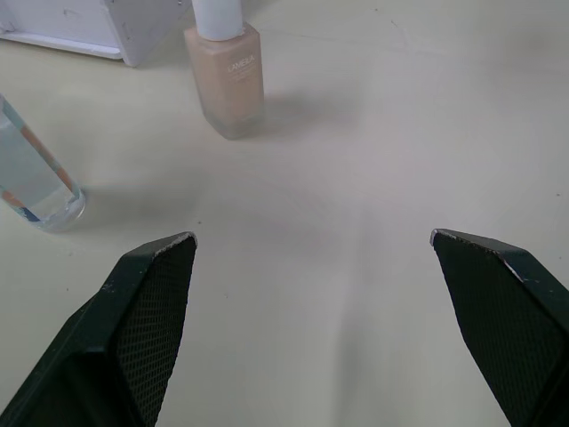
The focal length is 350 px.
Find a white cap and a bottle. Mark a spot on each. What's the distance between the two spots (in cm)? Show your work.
White cap: at (218, 17), depth: about 18.0 cm
Bottle: at (224, 44), depth: about 19.1 cm
Gap in the image plane: about 0.9 cm
Depth gap = 19.1 - 18.0 = 1.1 cm
Total distance = sqrt(gap in the image plane^2 + depth gap^2) = sqrt(0.9^2 + 1.1^2) = 1.4 cm
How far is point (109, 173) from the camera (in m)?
0.226
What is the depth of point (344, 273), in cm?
18.1
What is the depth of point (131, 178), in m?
0.224
